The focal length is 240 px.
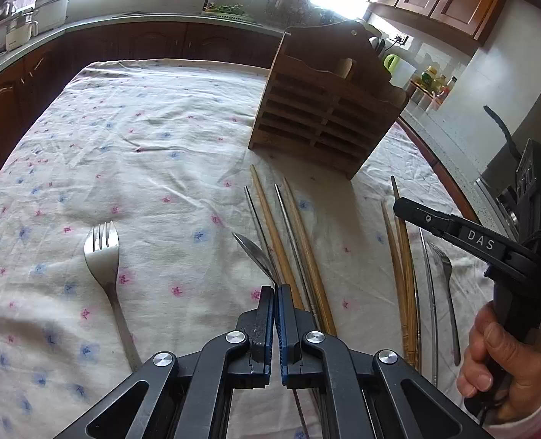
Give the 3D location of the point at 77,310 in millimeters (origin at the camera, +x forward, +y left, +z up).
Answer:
(107, 127, -57)

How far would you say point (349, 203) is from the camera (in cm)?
26.0

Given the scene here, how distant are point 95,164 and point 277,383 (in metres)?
0.244

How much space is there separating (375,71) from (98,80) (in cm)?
44.0

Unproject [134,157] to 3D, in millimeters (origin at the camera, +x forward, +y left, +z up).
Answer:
(199, 134, 63)

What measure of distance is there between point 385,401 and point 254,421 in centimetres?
10.2

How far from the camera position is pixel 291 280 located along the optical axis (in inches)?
6.89

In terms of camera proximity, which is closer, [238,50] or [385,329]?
[385,329]

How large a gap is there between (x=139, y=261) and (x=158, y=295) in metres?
0.029

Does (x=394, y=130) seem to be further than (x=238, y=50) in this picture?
No

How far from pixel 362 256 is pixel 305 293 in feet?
0.260

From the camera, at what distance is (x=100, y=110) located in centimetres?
23.0

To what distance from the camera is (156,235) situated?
0.530ft

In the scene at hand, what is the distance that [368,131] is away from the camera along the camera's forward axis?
238mm

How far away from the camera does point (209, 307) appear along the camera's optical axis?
0.143 m

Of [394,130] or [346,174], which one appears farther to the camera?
[394,130]

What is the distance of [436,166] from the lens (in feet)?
1.606

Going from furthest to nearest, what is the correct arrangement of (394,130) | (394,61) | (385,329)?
1. (394,61)
2. (394,130)
3. (385,329)

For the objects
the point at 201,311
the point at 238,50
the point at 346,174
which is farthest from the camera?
the point at 238,50

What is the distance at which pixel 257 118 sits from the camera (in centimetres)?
23.6

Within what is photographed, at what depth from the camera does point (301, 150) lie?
0.872 feet

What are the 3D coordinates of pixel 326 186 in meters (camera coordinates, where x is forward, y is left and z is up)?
(0.266, -0.065, 0.039)

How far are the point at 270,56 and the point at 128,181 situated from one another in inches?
45.80
